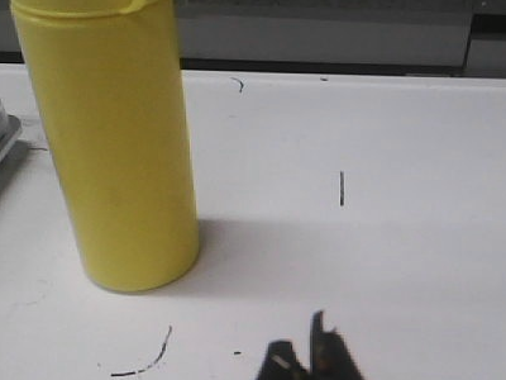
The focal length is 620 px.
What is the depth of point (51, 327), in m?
0.30
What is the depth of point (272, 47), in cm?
52.0
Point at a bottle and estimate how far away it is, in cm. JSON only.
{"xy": [114, 118], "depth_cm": 25.8}
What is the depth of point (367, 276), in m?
0.33
